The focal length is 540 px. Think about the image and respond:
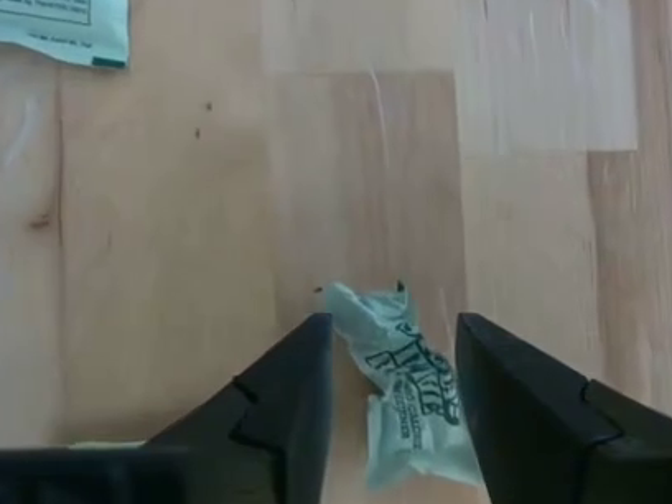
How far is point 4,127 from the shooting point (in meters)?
0.117

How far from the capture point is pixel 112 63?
0.382 ft

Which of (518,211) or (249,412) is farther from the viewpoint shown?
(518,211)

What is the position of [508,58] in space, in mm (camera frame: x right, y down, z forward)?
(40, -45, 122)

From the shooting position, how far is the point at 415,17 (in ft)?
0.398

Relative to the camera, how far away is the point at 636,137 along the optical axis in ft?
0.405

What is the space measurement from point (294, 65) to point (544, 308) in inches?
3.12

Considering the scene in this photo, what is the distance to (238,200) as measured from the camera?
0.392 feet

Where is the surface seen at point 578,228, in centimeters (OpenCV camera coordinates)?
(5.7, -0.6, 12.3)

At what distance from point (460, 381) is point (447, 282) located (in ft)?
0.080

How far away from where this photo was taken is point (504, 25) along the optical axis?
122 millimetres

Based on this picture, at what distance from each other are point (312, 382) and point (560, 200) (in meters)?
0.078

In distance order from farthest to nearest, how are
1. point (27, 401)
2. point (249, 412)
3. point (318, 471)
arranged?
point (27, 401) → point (318, 471) → point (249, 412)

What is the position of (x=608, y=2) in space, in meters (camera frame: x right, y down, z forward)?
(0.064, -0.059, 0.123)

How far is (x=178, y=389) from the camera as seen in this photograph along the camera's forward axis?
119 millimetres

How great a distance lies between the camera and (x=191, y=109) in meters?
0.119

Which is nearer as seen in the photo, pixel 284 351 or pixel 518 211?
pixel 284 351

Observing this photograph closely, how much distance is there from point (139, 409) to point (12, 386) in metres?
0.027

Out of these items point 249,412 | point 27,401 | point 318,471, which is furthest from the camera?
point 27,401

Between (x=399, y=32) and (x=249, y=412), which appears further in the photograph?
(x=399, y=32)

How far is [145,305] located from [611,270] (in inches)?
4.17

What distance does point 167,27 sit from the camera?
11.9 cm
